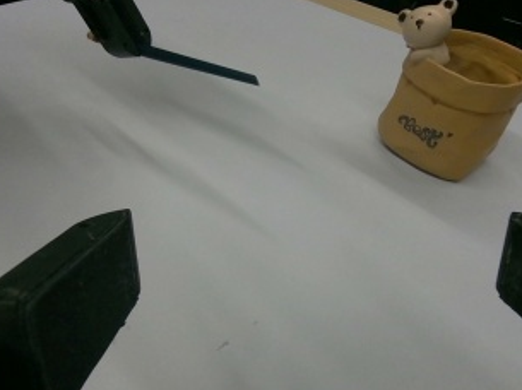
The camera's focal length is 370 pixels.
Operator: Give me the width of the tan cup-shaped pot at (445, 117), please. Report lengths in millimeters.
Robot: roughly 72 mm
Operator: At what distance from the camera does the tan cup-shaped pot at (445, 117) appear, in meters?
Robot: roughly 0.231 m
